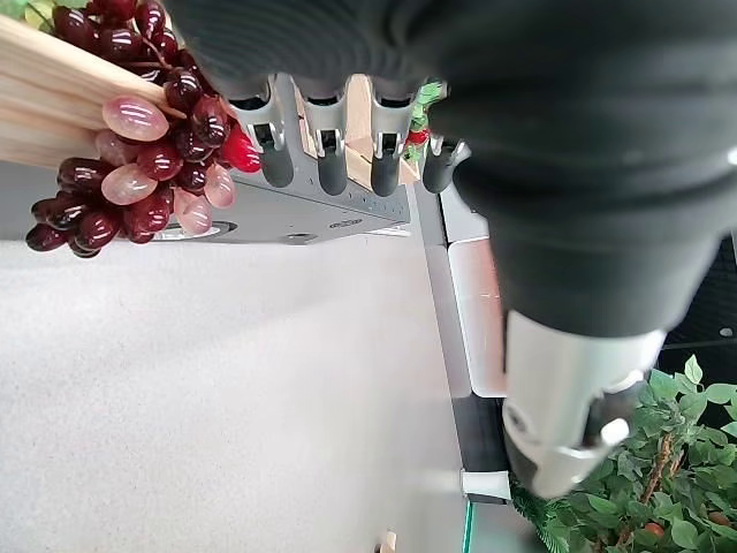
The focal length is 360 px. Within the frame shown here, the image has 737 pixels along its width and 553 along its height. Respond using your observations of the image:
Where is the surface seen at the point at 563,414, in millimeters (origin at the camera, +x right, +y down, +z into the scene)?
(48, 30, 94)

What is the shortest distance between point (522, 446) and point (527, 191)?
85 millimetres

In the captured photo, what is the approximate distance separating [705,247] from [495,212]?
0.036 metres

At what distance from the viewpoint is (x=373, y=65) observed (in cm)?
6.4

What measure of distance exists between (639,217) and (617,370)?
1.57 inches

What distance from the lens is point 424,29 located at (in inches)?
2.04

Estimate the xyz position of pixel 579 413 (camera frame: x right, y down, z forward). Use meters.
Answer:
(0.052, 0.029, 0.092)

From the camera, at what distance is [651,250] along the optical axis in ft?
0.198

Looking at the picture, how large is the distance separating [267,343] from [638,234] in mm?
773

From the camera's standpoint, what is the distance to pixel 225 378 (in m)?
0.691

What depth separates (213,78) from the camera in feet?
0.266

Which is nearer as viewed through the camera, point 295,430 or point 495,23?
point 495,23

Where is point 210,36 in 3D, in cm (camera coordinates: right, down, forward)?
(-3.0, -4.7, 6.4)

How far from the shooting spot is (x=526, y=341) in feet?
0.286

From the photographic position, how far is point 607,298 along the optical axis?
0.225ft

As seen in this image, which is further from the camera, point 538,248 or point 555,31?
point 538,248

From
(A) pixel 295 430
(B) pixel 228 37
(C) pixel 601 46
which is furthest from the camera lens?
(A) pixel 295 430

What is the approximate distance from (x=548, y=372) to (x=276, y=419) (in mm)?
767

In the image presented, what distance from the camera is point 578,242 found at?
0.198ft

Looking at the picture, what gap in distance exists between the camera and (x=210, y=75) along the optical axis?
0.079 metres

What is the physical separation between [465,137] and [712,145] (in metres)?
0.035

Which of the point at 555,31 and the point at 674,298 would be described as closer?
the point at 555,31

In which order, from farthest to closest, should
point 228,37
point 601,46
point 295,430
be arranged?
point 295,430 > point 228,37 > point 601,46
